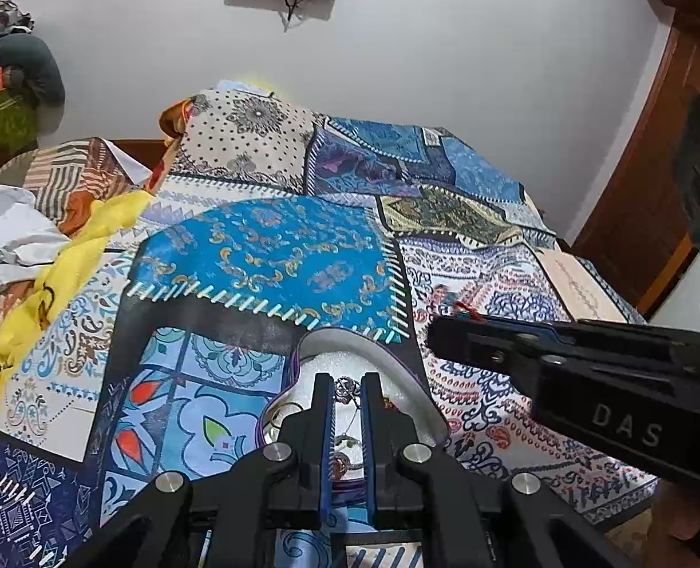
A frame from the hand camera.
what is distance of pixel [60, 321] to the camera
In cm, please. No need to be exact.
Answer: 20 cm
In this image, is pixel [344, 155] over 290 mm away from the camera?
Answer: yes
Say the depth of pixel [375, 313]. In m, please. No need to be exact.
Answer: 0.28 m
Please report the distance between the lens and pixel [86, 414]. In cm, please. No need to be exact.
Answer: 17 cm
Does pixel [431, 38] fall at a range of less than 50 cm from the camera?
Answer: no
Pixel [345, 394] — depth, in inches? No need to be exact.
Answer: 8 in
